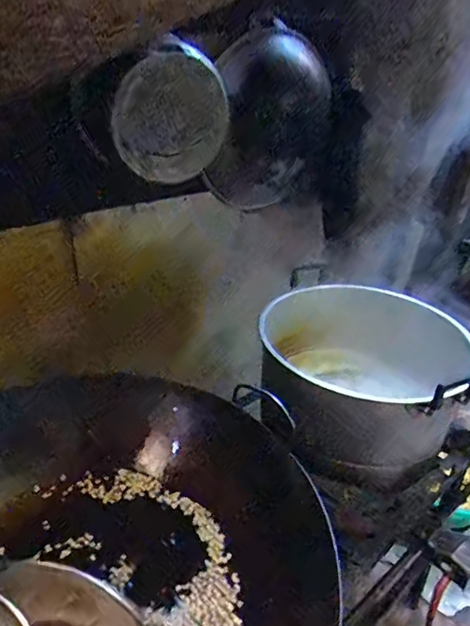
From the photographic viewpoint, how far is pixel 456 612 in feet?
5.244

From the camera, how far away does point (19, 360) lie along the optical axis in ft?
3.719

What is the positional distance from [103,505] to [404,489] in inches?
28.26

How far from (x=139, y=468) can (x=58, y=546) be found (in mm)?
227

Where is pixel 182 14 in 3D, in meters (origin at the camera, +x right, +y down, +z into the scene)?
(-0.090, -0.515, 0.860)

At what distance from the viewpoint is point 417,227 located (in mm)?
1615

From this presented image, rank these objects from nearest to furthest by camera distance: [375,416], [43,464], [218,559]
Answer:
[218,559]
[43,464]
[375,416]

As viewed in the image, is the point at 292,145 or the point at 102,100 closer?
the point at 102,100

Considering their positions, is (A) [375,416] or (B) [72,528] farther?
(A) [375,416]

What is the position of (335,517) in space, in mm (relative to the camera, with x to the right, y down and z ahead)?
(248, 507, 1236)

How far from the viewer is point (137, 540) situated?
102.1 cm

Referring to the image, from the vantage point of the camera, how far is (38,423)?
112.9 cm

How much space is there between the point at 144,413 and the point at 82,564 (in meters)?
0.329

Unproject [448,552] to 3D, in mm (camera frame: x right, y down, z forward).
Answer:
(496, 555, 1158)

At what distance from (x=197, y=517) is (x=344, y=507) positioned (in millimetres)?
391

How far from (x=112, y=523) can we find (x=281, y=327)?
2.708 feet

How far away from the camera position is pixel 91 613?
824 mm

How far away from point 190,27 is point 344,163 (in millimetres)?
489

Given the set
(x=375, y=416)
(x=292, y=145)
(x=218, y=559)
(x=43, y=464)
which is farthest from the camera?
(x=375, y=416)

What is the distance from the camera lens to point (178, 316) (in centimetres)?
145.3

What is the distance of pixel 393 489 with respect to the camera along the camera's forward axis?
3.927 feet

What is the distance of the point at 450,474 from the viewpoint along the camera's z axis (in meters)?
1.311

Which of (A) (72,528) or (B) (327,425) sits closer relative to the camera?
(A) (72,528)
